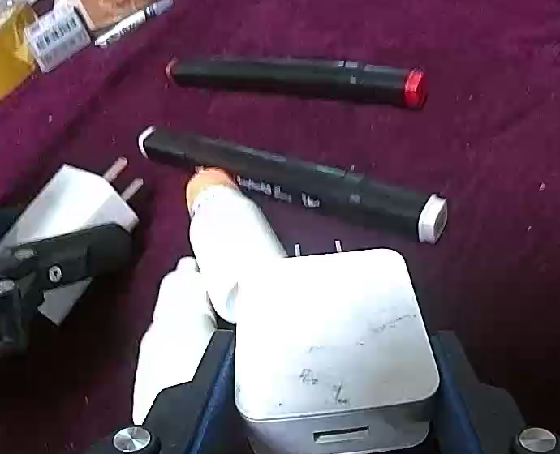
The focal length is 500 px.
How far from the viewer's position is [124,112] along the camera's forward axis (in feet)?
0.902

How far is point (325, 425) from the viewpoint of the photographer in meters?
0.101

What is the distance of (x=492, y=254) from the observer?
5.89 inches

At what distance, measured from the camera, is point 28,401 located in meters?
0.172

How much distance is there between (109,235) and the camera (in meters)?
0.182

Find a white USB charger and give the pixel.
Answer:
[338,353]

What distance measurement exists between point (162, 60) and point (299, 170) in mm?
169

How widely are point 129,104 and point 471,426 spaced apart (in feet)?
0.844

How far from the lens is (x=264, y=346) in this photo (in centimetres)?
11.3

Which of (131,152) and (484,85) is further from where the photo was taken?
(131,152)

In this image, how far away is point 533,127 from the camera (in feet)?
0.574

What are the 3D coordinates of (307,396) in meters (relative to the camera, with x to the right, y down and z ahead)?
(0.005, 0.036, 0.102)

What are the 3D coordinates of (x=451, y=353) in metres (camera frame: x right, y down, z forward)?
(0.038, 0.029, 0.105)

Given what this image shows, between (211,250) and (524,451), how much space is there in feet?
0.354

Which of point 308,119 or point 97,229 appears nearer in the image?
point 97,229

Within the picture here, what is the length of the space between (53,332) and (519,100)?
8.52 inches

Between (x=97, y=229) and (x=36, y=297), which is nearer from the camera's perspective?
(x=36, y=297)

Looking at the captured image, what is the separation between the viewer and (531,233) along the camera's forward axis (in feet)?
0.489
